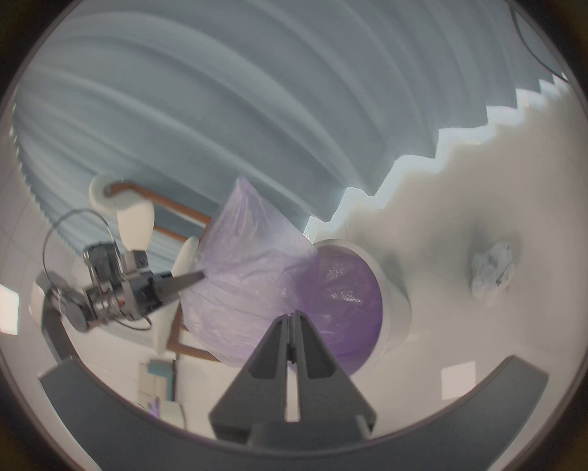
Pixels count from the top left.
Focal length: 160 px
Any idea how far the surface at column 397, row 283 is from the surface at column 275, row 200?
489 mm
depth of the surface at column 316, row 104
278 mm
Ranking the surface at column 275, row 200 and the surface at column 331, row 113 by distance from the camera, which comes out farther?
the surface at column 275, row 200
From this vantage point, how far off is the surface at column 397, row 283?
334 mm
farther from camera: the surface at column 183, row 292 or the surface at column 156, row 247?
the surface at column 156, row 247
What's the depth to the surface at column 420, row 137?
304 mm
